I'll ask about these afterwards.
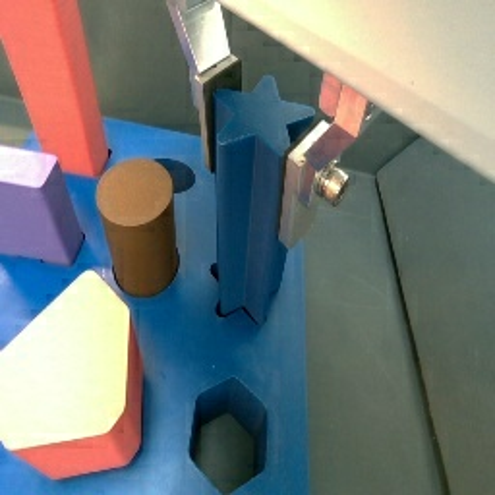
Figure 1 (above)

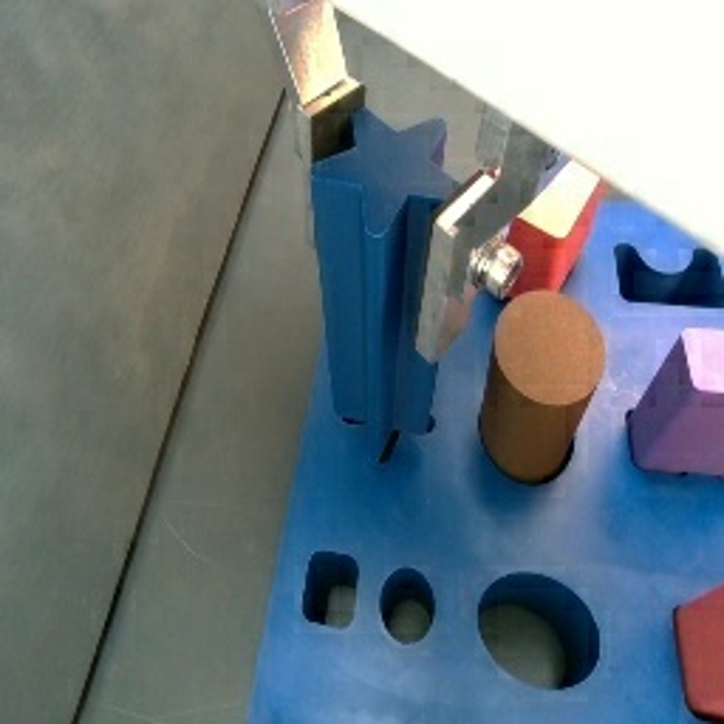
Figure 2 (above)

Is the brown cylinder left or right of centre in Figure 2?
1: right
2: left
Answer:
1
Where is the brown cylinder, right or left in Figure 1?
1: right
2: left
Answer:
2
